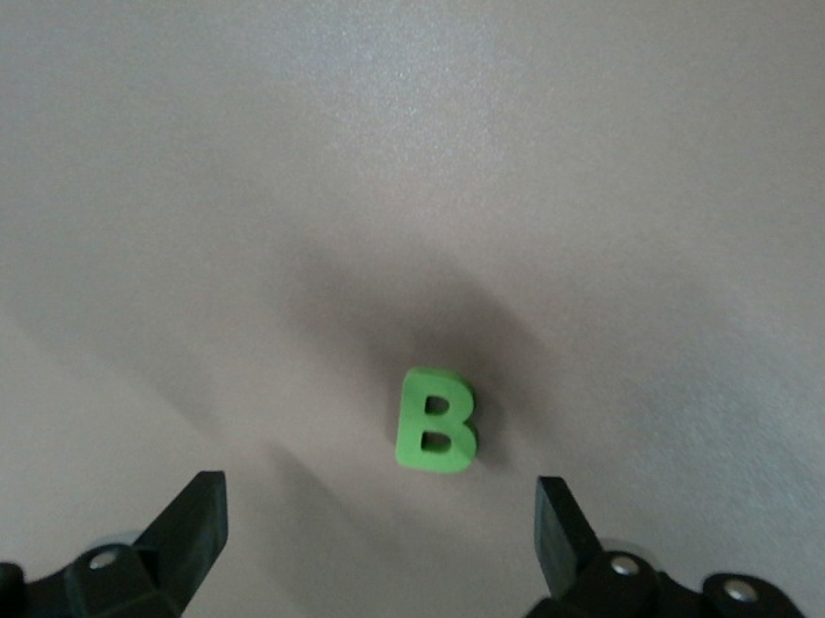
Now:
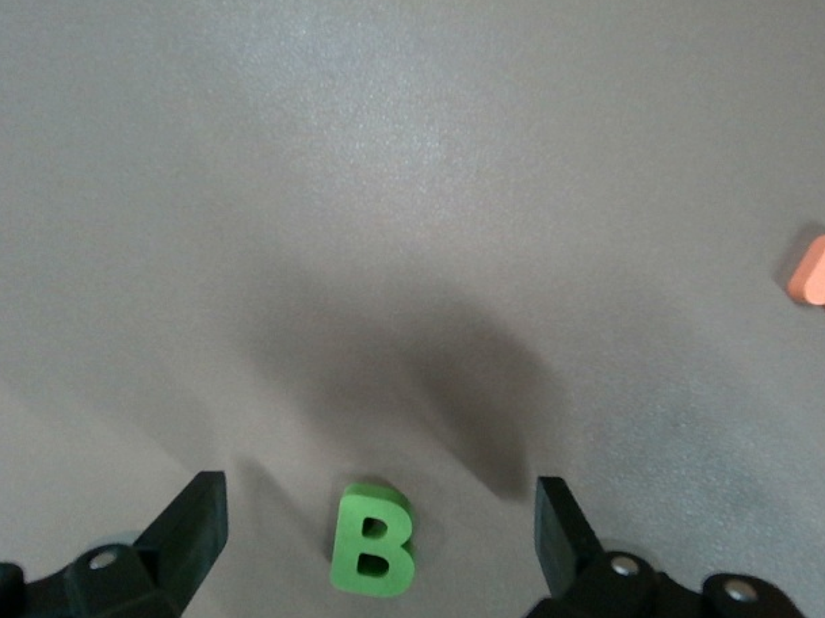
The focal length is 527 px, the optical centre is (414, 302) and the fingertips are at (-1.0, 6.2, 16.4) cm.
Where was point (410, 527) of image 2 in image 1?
[472, 404]
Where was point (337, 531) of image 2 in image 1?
[402, 410]
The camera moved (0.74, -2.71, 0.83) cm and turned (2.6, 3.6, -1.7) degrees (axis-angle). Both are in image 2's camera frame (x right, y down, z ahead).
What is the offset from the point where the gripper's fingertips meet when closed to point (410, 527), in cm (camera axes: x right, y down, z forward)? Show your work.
Same point in image 1: (472, 404)
Lens distortion: small
Corrected for the turn = (472, 404) rotated by (-2.6, -3.6, 1.7) degrees = (436, 430)
Shift in y = 430 - 527 = -97 px
Pixels from centre = 430 - 302 = 128 px
Depth = (focal length * move down - pixels from centre * move ahead) / shift = (527 * (-2.71) - 128 * 0.83) / (-97) = (-1428.17 - 106.24) / (-97) = -1534.41 / (-97) = 15.8 cm
Right of the camera = (x - centre x) * depth / focal length = (410 - 414) * 15.8 / 527 = -0.1 cm
Down from the camera = (y - centre y) * depth / focal length = (527 - 302) * 15.8 / 527 = 6.7 cm
From the fingertips = (right, down, depth) - fingertips = (-0.1, 6.7, 15.8) - (-1.0, 6.2, 16.4) = (0.9, 0.5, -0.6) cm
Is that point where the fingertips would close? yes
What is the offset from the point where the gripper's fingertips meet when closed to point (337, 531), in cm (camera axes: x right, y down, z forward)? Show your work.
Same point in image 1: (402, 410)
Lens distortion: small
Corrected for the turn = (402, 410) rotated by (-2.6, -3.6, 1.7) degrees = (365, 435)
Shift in y = 435 - 531 = -96 px
Pixels from centre = 435 - 302 = 133 px
Depth = (focal length * move down - pixels from centre * move ahead) / shift = (527 * (-2.71) - 133 * 0.83) / (-96) = (-1428.17 - 110.39) / (-96) = -1538.56 / (-96) = 16.0 cm
Right of the camera = (x - centre x) * depth / focal length = (337 - 414) * 16.0 / 527 = -2.3 cm
Down from the camera = (y - centre y) * depth / focal length = (531 - 302) * 16.0 / 527 = 7.0 cm
From the fingertips = (right, down, depth) - fingertips = (-2.3, 7.0, 16.0) - (-1.0, 6.2, 16.4) = (-1.3, 0.8, -0.4) cm
Is that point where the fingertips would close? yes
